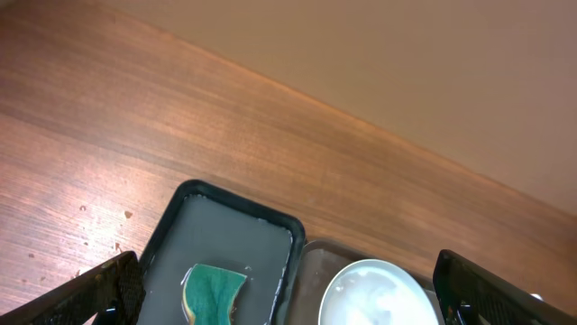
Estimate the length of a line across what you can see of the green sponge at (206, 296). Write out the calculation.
Physical span ≈ 6.2 cm
Opposite edges: (183, 290), (232, 303)
Span in pixels = √((232 - 183)² + (303 - 290)²) = 51 px
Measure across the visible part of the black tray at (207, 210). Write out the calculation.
Physical span ≈ 20.5 cm
Opposite edges: (143, 251), (300, 254)
Span in pixels = √((300 - 143)² + (254 - 251)²) = 157 px
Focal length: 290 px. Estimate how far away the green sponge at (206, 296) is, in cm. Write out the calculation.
Depth = focal length × physical span / span in pixels = 290 × 6.2 / 51 = 35.3 cm
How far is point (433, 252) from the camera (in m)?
0.497
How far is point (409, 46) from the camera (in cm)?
45.3
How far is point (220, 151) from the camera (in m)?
0.477
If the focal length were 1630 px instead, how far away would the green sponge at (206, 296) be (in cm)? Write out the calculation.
Depth = focal length × physical span / span in pixels = 1630 × 6.2 / 51 = 198.2 cm
